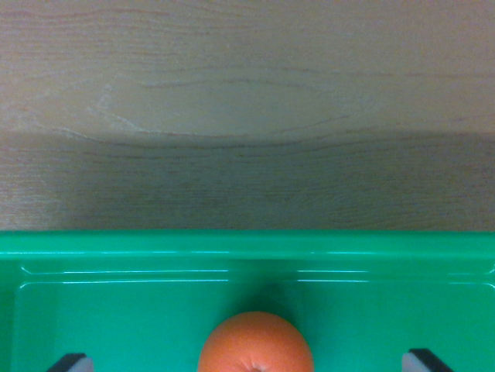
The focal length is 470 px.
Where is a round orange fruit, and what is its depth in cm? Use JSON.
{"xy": [256, 342], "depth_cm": 27.4}
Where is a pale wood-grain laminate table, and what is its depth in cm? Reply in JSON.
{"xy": [247, 101], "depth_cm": 35.4}
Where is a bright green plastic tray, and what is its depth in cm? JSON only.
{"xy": [247, 245], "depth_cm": 21.6}
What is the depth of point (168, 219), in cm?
34.9
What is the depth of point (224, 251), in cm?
21.6
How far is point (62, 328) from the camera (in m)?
0.337
